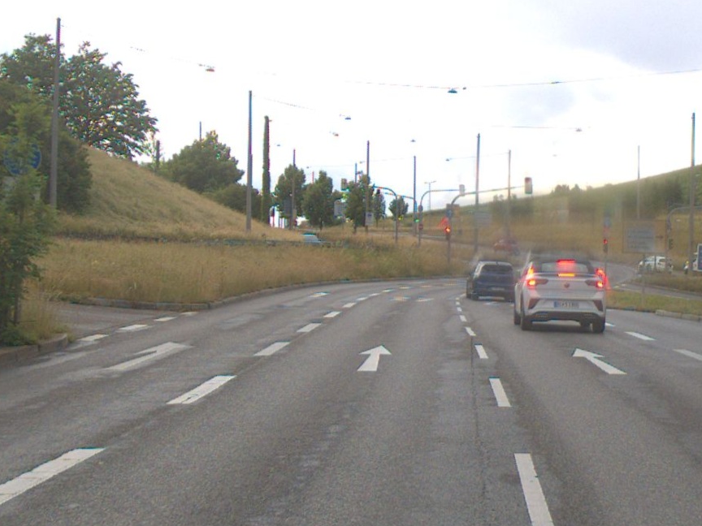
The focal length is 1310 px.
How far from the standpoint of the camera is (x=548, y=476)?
28.8 feet

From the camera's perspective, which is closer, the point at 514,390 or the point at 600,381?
the point at 514,390

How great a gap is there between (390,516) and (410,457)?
6.79 feet

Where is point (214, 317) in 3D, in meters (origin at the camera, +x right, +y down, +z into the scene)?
(-2.92, 1.11, 28.46)

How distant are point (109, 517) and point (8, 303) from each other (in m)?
12.3

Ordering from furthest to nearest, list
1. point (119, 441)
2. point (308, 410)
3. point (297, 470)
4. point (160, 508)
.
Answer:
point (308, 410)
point (119, 441)
point (297, 470)
point (160, 508)

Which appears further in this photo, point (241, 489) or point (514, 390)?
point (514, 390)

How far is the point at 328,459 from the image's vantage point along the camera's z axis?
935 centimetres

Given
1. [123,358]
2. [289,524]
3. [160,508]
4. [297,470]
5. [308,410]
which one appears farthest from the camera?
[123,358]

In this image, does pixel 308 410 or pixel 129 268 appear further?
pixel 129 268

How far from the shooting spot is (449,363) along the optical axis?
1743cm

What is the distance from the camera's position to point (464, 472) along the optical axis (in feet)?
28.9

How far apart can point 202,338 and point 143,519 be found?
14.6m

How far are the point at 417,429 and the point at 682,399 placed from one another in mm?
3555

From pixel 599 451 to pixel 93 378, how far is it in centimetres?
770

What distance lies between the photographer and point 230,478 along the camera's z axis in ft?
28.1

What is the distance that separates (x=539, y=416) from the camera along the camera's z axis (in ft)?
38.8

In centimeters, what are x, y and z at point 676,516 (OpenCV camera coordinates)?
(186, 139, 741)

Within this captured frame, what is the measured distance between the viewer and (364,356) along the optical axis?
18739mm

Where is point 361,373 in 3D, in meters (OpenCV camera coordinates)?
(0.14, 1.29, 16.10)

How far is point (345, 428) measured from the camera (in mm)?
10942

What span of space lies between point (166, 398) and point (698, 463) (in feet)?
19.8

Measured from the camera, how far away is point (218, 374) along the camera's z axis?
1585 centimetres
